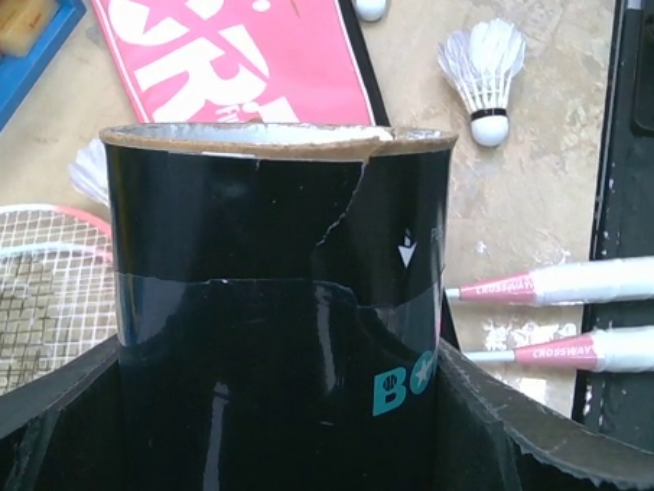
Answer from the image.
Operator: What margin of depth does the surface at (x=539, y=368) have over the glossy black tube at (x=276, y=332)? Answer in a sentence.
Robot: The surface at (x=539, y=368) is more remote from the camera than the glossy black tube at (x=276, y=332) by 26.8 centimetres.
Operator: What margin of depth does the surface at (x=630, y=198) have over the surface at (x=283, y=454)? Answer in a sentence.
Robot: The surface at (x=630, y=198) is more remote from the camera than the surface at (x=283, y=454) by 30.5 centimetres.
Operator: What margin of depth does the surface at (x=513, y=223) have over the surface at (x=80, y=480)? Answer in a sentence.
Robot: The surface at (x=513, y=223) is more remote from the camera than the surface at (x=80, y=480) by 30.7 centimetres.
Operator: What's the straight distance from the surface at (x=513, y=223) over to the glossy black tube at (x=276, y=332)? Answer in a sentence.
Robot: A string stretched from the surface at (x=513, y=223) to the glossy black tube at (x=276, y=332) would measure 34.5 centimetres.
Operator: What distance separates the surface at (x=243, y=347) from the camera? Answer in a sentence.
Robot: Along the camera's viewing axis, the surface at (x=243, y=347) is 8.7 centimetres out.
